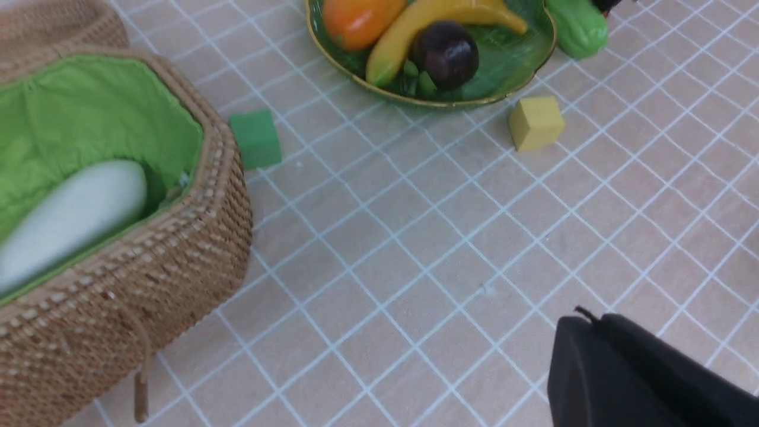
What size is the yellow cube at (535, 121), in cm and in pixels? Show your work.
True size ≈ 4.7 cm
Edges: (511, 130), (561, 113)
Size in pixels = √((561 − 511)² + (130 − 113)²) = 53 px
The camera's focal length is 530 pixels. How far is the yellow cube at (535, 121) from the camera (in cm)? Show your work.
Depth = focal length × true size / size in pixels = 530 × 4.7 / 53 = 47.0 cm
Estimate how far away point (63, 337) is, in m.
0.28
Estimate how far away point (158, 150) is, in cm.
39.0
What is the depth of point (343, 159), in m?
0.49
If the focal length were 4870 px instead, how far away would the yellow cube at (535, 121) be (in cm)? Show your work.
Depth = focal length × true size / size in pixels = 4870 × 4.7 / 53 = 431.9 cm
